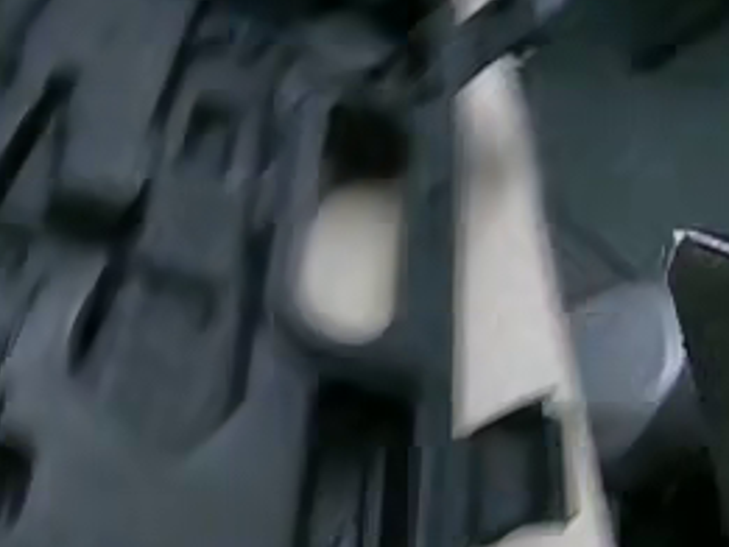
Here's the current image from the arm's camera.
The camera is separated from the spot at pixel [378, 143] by 32 cm.
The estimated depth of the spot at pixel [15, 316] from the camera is 25 cm.
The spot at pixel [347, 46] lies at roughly 34 cm from the camera.
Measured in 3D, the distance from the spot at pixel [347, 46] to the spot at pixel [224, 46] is 4 cm.
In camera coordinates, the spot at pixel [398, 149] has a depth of 31 cm.
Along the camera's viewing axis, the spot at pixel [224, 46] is 33 cm out.
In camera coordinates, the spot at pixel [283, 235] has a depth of 28 cm.
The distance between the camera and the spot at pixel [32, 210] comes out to 27 cm.
